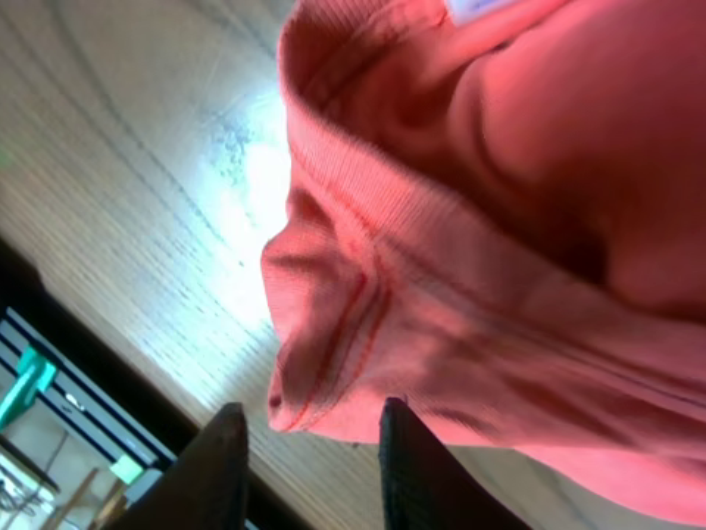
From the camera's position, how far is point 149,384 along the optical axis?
11.06 inches

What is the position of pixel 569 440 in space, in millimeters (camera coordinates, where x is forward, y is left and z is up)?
(180, -78, -64)

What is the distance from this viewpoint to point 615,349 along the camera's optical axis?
0.165 m

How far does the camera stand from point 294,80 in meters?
0.155

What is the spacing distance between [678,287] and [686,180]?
0.110 ft

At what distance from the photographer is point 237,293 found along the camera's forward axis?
0.235 metres

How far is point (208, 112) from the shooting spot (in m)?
0.199

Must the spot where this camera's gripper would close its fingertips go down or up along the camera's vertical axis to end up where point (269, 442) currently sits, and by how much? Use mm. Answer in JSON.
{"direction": "down", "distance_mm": 68}

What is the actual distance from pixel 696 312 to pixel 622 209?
0.039 m

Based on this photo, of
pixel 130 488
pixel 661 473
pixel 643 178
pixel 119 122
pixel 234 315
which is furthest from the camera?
pixel 130 488

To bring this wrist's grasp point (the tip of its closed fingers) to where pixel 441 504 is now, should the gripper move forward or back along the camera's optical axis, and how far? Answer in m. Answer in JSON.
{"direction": "back", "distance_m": 0.033}

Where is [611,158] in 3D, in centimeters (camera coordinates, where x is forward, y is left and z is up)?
(15.8, -8.1, 3.4)

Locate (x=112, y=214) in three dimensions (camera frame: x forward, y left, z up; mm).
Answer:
(234, 124, 26)

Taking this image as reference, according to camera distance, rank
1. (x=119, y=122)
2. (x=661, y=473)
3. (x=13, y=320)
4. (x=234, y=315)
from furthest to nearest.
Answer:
(x=13, y=320), (x=234, y=315), (x=119, y=122), (x=661, y=473)

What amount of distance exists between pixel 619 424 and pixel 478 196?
0.302ft

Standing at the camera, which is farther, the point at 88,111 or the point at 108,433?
the point at 108,433

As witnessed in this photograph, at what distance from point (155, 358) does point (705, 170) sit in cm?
26.5

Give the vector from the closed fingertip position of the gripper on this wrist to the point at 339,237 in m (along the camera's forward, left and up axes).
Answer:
(0.083, -0.003, 0.044)

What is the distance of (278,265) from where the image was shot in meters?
0.186

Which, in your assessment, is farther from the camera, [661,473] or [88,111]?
[88,111]

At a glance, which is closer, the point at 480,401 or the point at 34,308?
the point at 480,401

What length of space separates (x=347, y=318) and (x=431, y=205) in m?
0.053

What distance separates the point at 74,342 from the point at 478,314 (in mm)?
241

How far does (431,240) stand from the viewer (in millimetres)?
164

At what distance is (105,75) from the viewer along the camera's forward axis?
203 millimetres

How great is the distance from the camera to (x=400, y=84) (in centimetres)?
16.6

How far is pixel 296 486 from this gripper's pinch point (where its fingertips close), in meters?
0.215
